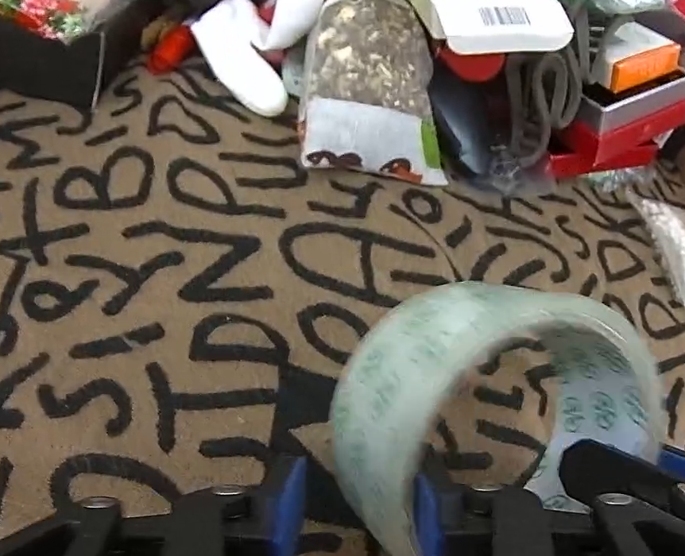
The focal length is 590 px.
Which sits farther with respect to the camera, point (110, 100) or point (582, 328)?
point (110, 100)

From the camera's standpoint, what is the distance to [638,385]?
0.473ft

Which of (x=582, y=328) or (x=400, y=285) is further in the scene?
(x=400, y=285)

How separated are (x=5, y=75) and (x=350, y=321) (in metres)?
0.21

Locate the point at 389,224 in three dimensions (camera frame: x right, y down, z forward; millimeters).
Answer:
(21, -24, 268)

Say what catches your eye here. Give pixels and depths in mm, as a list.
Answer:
- lettered cloth (16, 277): 192 mm

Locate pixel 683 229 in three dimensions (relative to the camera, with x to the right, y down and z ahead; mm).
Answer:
(213, -34, 329)

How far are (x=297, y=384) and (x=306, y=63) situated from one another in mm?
168

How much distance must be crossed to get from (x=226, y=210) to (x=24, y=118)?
112mm

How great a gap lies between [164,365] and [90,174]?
0.323 feet

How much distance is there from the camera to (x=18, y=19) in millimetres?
206

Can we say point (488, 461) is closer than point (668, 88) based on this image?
Yes

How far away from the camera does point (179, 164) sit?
25.3 centimetres

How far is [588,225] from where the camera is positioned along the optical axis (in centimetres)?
33.1

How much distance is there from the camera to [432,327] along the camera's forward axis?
133mm

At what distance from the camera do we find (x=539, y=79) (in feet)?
0.96

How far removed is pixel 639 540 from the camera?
0.08 m

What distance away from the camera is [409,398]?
0.12 m
